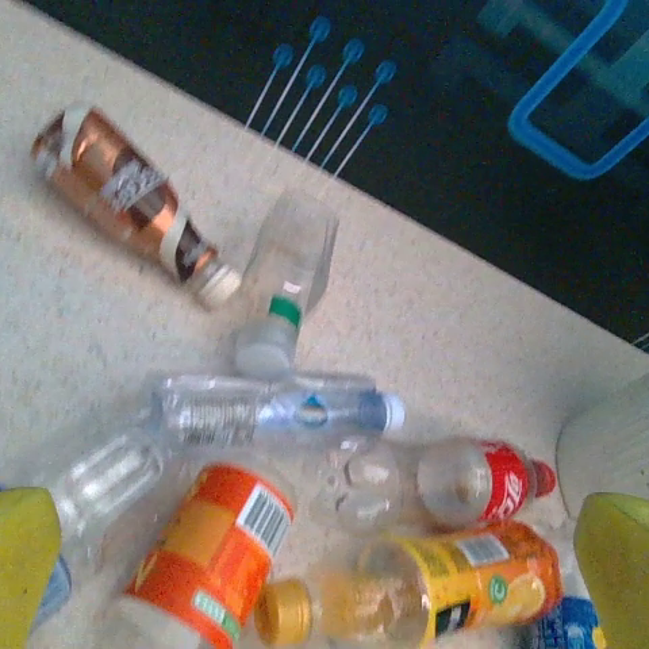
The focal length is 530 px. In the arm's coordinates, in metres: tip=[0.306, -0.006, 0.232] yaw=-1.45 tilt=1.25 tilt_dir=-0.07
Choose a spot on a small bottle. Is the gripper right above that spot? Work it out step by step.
Small bottle: pixel (457, 483)
Spot straight below the gripper: below the picture
Gap right in the picture ≈ 0.200 m
Gap up in the picture ≈ 0.117 m
Picture right, in the arm's axes = (cos(yaw), sin(yaw)) = (cos(-1.45), sin(-1.45)) = (0.121, -0.993)
Picture up, in the arm's axes = (-sin(yaw), cos(yaw)) = (0.993, 0.121)
Move = gap right · picture right + gap up · picture up = 0.200 · (0.121, -0.993) + 0.117 · (0.993, 0.121) = (0.140, -0.184) m
New position = tip + move = (0.306, -0.006) + (0.140, -0.184) = (0.446, -0.190) m
Distance to move = √(0.140² + (-0.184)²) = 0.231 m
Lined up (within 0.02 m)? 0.231 ≥ 0.02, so no
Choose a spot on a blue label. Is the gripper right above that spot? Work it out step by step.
Blue label: pixel (571, 628)
Spot straight below the gripper: below the picture
Gap right in the picture ≈ 0.288 m
Gap up in the picture ≈ 0.044 m
Picture right, in the arm's axes = (cos(yaw), sin(yaw)) = (cos(-1.45), sin(-1.45)) = (0.121, -0.993)
Picture up, in the arm's axes = (-sin(yaw), cos(yaw)) = (0.993, 0.121)
Move = gap right · picture right + gap up · picture up = 0.288 · (0.121, -0.993) + 0.044 · (0.993, 0.121) = (0.079, -0.281) m
New position = tip + move = (0.306, -0.006) + (0.079, -0.281) = (0.385, -0.287) m
Distance to move = √(0.079² + (-0.281)²) = 0.292 m
Lined up (within 0.02 m)? 0.292 ≥ 0.02, so no
